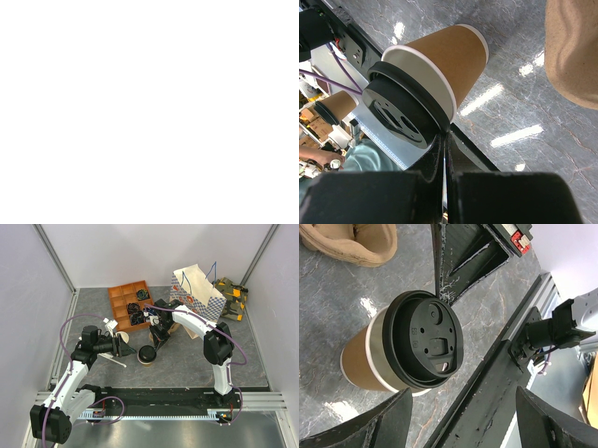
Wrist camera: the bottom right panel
Prompt: Along the approach axis, how far is the coffee seen at 402,346 ahead of the jaws? Round it.
Response: 5 centimetres.

Prompt: What's the remaining forward stroke to the pulp cup carrier seen at 347,232? Round it.
Response: 22 centimetres.

Prompt: Is the coffee seen at 402,346 to the gripper's left or to its right?
Response: Left.

Prompt: Does the pulp cup carrier seen at 347,232 lie left or right of the jaws?
Response: Left.

